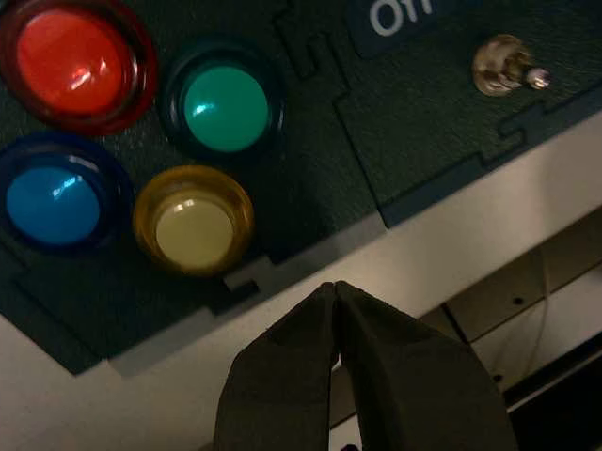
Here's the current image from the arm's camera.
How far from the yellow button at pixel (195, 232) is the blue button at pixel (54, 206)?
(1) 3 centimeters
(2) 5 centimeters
(1) 3 centimeters

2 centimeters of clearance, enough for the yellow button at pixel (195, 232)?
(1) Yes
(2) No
(2) No

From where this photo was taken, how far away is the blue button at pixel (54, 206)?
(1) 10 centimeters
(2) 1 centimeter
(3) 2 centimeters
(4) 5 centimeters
(1) 10 centimeters

